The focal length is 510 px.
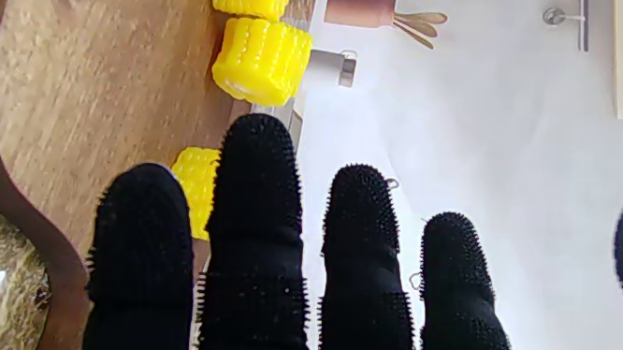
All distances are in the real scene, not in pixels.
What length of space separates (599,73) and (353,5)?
1.173 ft

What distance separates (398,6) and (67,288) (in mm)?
656

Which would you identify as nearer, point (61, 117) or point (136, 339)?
point (136, 339)

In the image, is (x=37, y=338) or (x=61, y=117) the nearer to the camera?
(x=61, y=117)

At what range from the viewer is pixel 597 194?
60.5cm

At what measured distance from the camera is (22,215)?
167 millimetres

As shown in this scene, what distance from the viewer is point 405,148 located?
0.673 m

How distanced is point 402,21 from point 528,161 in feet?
0.886

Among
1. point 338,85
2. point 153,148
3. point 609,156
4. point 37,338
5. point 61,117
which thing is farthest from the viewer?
point 338,85

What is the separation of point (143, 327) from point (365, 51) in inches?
26.82

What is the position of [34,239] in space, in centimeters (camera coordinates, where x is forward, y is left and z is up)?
(18.1, 9.0, -2.2)

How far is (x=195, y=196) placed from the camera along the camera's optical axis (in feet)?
0.835

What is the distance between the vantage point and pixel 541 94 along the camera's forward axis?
0.663m

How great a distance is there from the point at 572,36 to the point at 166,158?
636mm

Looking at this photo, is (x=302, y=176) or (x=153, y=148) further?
(x=302, y=176)

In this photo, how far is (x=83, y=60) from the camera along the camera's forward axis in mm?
180

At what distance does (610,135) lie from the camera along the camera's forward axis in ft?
2.059

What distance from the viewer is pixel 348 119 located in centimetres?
70.2

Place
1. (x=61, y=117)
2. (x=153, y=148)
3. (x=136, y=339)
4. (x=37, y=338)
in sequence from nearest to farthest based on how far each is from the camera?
(x=136, y=339)
(x=61, y=117)
(x=37, y=338)
(x=153, y=148)

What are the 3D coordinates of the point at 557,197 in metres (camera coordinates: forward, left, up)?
(0.613, -0.313, -0.028)

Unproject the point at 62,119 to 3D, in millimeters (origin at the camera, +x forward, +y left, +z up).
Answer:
(172, 76, 17)

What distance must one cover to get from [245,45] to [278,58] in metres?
0.019

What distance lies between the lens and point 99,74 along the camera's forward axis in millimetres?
190
